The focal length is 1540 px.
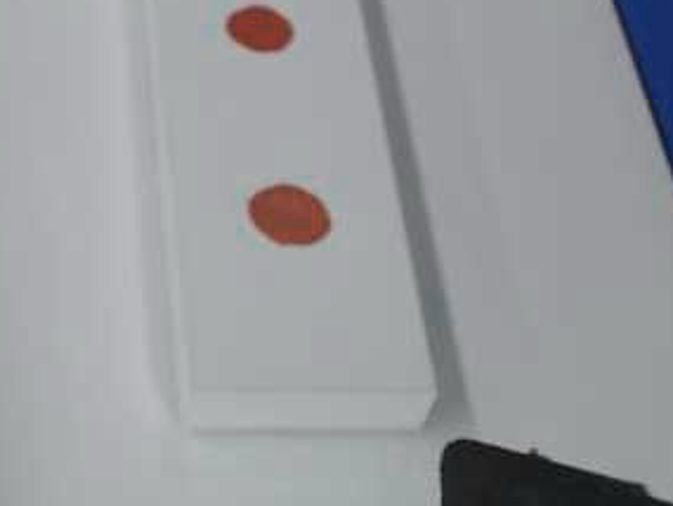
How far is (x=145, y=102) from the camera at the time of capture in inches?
15.89

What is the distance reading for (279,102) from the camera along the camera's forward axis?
386mm

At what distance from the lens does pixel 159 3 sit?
39.9cm

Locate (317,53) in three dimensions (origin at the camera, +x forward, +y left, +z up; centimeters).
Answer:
(40.0, 0.5, 5.1)

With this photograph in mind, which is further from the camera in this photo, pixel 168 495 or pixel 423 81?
pixel 423 81

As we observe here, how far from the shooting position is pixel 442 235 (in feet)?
1.311

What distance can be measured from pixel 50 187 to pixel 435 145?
105mm

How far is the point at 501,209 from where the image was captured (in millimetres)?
409

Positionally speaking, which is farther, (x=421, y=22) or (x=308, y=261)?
(x=421, y=22)

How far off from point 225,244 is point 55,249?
4.6 cm

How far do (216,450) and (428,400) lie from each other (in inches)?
1.94

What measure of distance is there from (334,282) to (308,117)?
51 mm

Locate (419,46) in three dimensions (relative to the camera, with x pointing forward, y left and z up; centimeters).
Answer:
(44.0, -2.3, 5.8)

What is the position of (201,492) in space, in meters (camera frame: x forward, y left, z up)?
(0.338, 0.030, -0.053)

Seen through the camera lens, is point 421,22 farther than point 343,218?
Yes

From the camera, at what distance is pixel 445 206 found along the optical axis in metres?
0.406

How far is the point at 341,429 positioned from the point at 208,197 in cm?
6.3

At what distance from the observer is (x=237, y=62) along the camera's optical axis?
0.392m

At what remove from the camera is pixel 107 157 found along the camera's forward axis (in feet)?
1.286

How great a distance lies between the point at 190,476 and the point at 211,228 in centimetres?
5.8

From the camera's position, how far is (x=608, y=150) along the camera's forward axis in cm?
43.1
